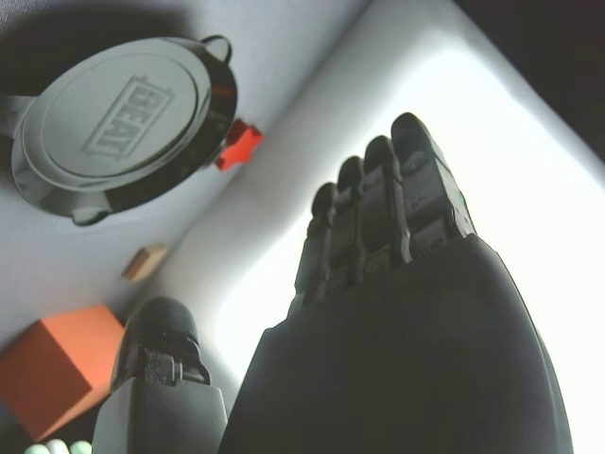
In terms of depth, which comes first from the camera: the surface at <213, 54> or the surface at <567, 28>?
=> surface at <213, 54>
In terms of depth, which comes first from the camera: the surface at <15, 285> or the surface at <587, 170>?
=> surface at <15, 285>
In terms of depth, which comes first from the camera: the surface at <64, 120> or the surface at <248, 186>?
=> surface at <64, 120>
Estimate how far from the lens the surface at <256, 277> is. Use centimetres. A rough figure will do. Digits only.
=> 46
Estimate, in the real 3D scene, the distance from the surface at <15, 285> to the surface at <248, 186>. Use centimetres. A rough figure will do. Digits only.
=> 25
